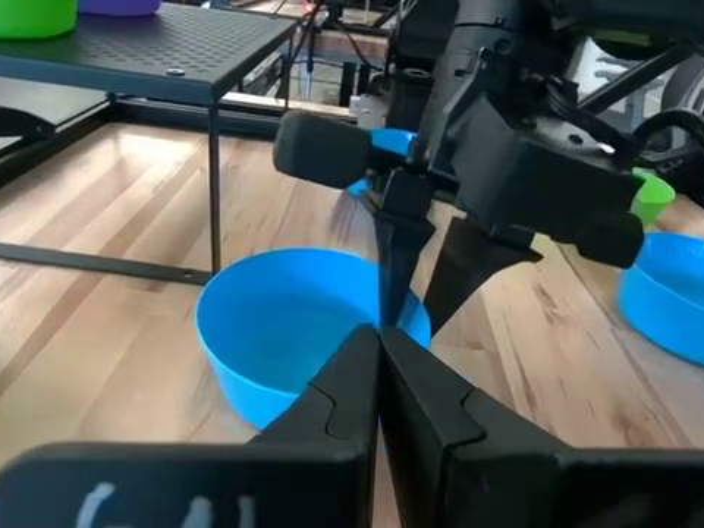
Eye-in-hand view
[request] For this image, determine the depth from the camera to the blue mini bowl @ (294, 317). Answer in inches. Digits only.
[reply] 11.3
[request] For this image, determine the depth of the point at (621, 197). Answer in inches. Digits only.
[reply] 6.7
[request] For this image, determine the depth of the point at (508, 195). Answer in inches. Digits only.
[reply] 6.5
